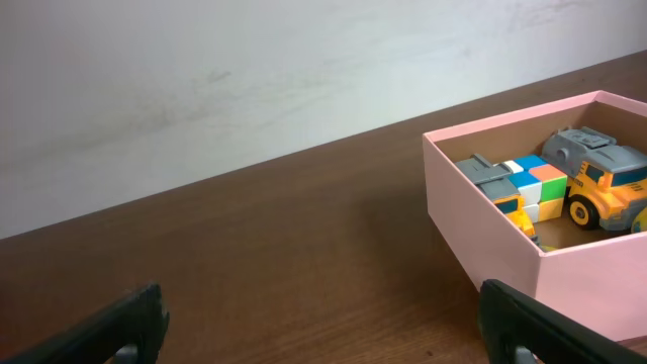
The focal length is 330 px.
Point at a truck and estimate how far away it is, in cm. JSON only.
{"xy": [603, 166], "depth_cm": 28.5}
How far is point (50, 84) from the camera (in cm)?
49.9
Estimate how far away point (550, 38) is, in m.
0.630
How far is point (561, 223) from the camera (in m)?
0.324
